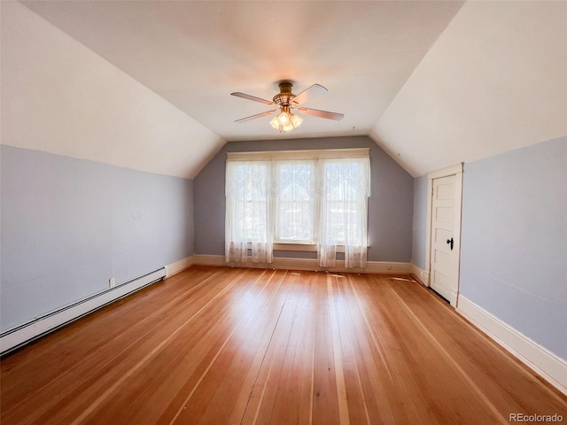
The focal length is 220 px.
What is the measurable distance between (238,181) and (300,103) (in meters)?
2.70

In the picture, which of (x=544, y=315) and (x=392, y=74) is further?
(x=392, y=74)

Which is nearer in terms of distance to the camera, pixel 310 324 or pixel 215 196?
pixel 310 324

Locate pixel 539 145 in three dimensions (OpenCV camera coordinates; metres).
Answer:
(2.09, -0.55, 1.83)

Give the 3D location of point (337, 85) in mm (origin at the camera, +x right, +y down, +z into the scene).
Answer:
(601, -1403, 2465)

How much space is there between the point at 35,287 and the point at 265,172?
11.5ft

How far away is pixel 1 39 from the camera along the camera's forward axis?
1503 mm

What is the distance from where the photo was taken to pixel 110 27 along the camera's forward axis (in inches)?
65.1

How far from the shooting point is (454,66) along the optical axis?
6.07 feet

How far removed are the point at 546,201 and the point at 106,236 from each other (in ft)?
15.1

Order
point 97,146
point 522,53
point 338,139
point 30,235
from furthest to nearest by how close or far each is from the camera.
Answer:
point 338,139 > point 97,146 > point 30,235 > point 522,53

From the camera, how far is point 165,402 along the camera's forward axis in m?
1.52

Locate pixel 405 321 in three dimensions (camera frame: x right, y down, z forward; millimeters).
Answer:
(1408, 1265, 2582)

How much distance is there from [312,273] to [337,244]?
0.75m

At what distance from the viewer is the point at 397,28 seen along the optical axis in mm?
1646

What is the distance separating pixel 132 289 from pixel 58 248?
1220 mm

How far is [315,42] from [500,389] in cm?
298

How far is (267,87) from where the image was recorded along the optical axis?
2.49m

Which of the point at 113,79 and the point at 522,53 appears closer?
the point at 522,53

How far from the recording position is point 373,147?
169 inches

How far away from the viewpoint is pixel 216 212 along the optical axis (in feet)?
16.0

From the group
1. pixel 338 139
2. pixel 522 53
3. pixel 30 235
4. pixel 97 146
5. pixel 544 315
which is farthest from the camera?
pixel 338 139

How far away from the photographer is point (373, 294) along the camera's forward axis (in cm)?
337
